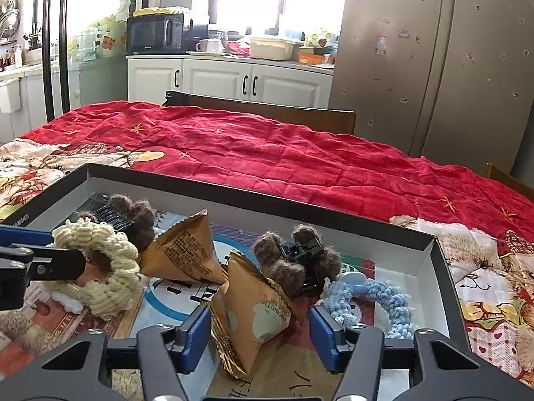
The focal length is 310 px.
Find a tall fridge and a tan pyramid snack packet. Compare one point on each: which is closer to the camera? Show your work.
Tall fridge: pixel (439, 56), depth ≈ 96.1 cm
Tan pyramid snack packet: pixel (252, 309), depth ≈ 15.2 cm
Depths: 15.2 < 96.1
Answer: tan pyramid snack packet
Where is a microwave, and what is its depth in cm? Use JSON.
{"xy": [152, 33], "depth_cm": 161.5}
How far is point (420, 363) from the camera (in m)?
0.07
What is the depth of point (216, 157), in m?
0.40
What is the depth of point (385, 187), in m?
0.38
